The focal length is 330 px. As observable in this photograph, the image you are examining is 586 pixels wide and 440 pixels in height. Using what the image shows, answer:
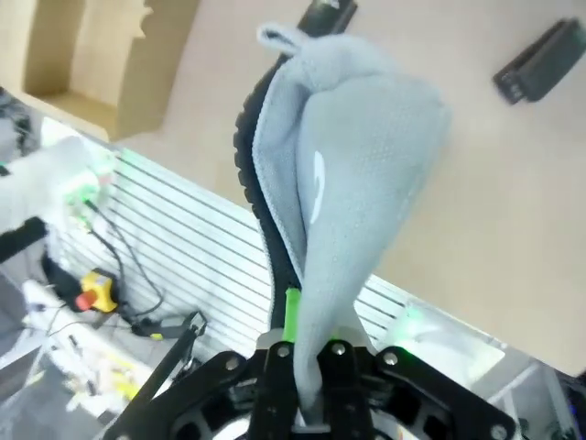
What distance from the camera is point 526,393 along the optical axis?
4.724 feet

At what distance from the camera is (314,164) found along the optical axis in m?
0.092

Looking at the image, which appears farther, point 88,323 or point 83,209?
point 88,323

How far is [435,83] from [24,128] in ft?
7.780

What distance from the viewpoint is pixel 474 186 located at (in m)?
0.295

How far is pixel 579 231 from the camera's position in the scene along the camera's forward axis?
275 mm

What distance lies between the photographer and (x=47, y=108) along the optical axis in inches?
11.57

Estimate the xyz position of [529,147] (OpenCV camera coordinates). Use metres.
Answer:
(0.233, -0.078, 0.262)

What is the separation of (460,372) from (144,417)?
0.576 metres

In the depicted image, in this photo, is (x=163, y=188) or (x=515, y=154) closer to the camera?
(x=515, y=154)

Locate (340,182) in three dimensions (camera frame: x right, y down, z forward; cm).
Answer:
(1.2, -1.2, 8.7)

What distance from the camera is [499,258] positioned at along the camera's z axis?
316 mm

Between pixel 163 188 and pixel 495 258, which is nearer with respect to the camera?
pixel 495 258

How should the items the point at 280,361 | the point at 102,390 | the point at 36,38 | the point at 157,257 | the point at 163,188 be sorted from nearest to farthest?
the point at 280,361 → the point at 36,38 → the point at 163,188 → the point at 157,257 → the point at 102,390

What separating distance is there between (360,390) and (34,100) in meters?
0.438

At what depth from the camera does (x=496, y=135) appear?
0.882 feet

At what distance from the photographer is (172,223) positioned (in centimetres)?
57.6

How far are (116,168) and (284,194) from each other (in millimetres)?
563

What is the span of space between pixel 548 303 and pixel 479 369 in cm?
27.6

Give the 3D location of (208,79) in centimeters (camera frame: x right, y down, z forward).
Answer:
(-9.0, -15.5, 31.8)

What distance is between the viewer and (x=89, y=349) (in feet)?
2.141

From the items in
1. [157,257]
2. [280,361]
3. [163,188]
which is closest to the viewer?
[280,361]

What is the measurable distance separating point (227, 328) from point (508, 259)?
1.738 ft
